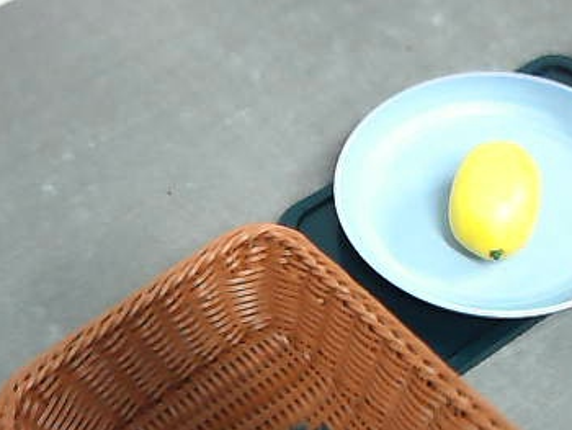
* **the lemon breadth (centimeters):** 5.3
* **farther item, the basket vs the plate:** plate
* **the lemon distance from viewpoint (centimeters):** 43.8
